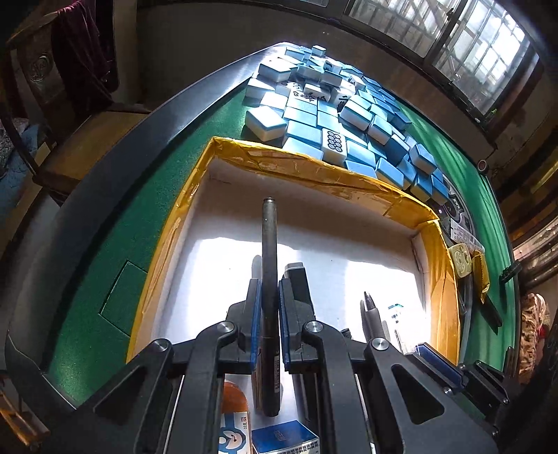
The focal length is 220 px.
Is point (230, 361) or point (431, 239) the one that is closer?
point (230, 361)

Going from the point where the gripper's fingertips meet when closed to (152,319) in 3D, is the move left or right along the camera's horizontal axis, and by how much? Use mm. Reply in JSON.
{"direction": "left", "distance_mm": 62}

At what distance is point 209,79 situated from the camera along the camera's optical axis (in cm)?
26.5

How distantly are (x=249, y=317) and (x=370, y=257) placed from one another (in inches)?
5.16

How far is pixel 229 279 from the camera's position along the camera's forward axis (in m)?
0.138

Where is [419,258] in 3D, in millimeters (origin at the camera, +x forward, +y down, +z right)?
(182, 30, 158)

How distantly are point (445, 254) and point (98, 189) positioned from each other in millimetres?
326

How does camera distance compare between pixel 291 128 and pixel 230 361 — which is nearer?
pixel 230 361

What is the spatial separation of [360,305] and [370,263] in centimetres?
4.0

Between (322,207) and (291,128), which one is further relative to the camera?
(291,128)

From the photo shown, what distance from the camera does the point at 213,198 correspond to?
0.527 feet

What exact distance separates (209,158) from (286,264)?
92 millimetres

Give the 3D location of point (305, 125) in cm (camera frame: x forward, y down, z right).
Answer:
(22.5, -11.9, 4.3)

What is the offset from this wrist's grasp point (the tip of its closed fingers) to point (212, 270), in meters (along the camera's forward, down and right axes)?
(0.007, -0.008, -0.037)

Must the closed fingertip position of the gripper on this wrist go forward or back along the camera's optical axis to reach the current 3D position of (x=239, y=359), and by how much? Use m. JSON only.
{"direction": "back", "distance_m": 0.063}

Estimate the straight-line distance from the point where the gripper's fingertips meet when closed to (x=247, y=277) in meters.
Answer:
0.018

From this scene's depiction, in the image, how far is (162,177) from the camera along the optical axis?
0.175m

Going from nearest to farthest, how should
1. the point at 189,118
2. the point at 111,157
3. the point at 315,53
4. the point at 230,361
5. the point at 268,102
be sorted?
the point at 230,361, the point at 111,157, the point at 189,118, the point at 268,102, the point at 315,53

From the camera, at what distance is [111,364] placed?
0.321 feet

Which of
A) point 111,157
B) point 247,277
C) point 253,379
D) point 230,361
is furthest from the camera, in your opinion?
point 111,157

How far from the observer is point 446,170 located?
1.117ft

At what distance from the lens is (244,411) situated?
8.6 centimetres

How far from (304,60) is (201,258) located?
1.456 feet

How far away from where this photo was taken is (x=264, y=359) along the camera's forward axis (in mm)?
104

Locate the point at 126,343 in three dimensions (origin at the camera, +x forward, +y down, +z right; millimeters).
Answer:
(110, 79, -98)

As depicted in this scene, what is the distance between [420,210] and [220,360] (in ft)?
0.665
